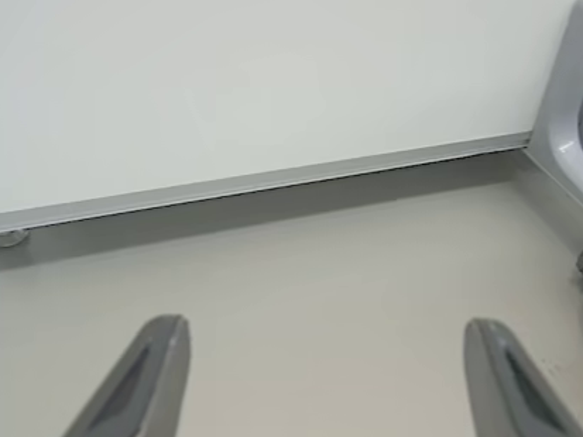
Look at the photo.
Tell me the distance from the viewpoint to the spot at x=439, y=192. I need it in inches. 31.0 inches
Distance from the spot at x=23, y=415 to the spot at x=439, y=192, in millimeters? 496 millimeters
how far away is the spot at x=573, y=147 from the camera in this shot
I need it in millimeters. 735 millimeters
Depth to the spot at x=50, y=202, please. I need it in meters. 0.598 meters
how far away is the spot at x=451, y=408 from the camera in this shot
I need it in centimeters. 55.4 centimeters
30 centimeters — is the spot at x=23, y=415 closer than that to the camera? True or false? False
